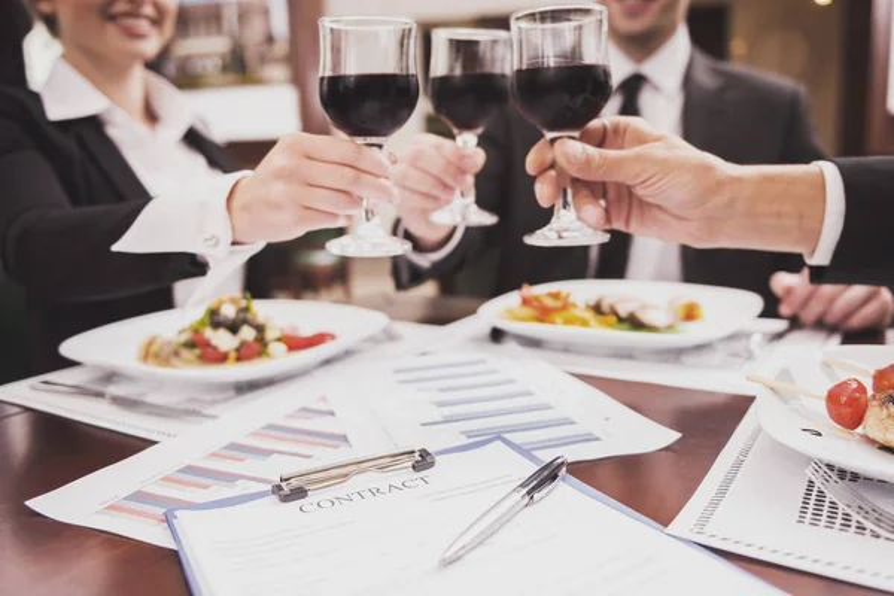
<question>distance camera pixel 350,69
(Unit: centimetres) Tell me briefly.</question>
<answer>Pixel 350,69 sits 77.7cm from the camera.</answer>
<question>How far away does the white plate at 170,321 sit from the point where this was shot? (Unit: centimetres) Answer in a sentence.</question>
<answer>Seen from the camera, the white plate at 170,321 lies at a depth of 101.3cm.</answer>
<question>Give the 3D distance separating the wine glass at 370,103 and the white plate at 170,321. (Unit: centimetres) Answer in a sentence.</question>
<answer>The real-world distance between the wine glass at 370,103 and the white plate at 170,321 is approximately 34.2cm.</answer>
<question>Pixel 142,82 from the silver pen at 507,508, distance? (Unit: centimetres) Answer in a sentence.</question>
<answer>Between pixel 142,82 and the silver pen at 507,508, the distance is 90.0cm.</answer>
